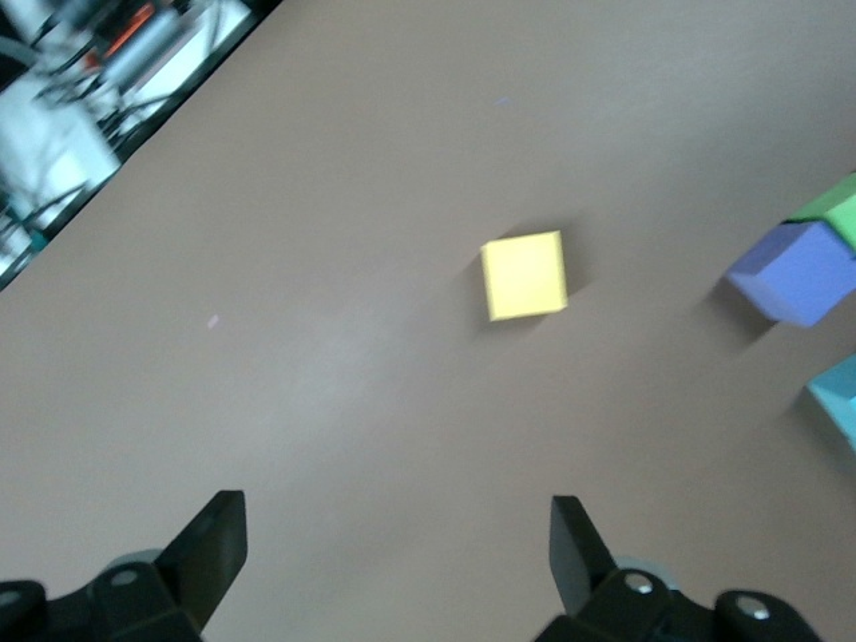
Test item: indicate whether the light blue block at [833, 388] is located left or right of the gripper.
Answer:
right
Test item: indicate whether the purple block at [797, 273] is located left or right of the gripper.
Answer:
right
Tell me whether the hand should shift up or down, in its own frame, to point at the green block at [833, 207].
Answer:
up
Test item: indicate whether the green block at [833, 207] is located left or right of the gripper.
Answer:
right
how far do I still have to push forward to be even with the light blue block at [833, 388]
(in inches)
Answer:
approx. 10.5 inches
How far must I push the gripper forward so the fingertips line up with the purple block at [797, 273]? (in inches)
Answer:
approx. 9.5 inches
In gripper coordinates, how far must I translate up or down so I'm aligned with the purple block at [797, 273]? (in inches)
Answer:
3.3 inches up
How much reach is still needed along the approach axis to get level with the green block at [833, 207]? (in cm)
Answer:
approx. 24.2 centimetres
